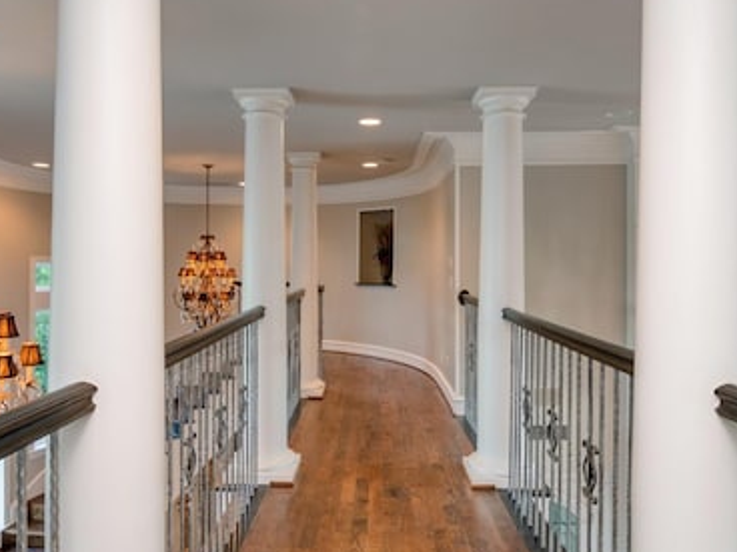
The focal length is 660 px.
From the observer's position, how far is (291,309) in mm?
5176

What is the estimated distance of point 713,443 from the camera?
4.72 feet

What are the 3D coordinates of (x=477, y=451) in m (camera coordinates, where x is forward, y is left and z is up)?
(4.07, -0.67, -1.07)

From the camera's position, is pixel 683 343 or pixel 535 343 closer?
pixel 683 343

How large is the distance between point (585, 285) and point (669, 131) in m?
4.91

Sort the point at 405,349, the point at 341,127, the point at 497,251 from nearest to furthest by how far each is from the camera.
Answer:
1. the point at 497,251
2. the point at 341,127
3. the point at 405,349

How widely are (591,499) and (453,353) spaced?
3792 millimetres

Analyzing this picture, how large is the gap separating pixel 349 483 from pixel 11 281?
564 cm

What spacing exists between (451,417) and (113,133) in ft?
14.8

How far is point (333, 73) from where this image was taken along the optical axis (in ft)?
12.1

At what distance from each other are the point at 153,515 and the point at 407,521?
1905 mm

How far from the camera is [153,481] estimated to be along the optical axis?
5.25ft

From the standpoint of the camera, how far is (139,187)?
1.54 m

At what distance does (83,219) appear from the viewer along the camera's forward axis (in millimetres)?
1490

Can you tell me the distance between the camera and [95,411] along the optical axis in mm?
1485

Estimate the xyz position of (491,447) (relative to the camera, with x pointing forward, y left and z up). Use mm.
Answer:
(3916, -722, -1008)

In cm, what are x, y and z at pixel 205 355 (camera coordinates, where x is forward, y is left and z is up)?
(248, 62, -30)

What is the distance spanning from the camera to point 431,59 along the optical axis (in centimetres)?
343

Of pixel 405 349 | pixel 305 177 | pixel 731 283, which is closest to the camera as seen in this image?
pixel 731 283

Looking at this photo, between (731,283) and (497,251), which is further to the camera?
(497,251)

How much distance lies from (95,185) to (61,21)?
1.32ft

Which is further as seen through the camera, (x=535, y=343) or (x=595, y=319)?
(x=595, y=319)

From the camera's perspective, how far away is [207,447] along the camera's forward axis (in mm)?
2557
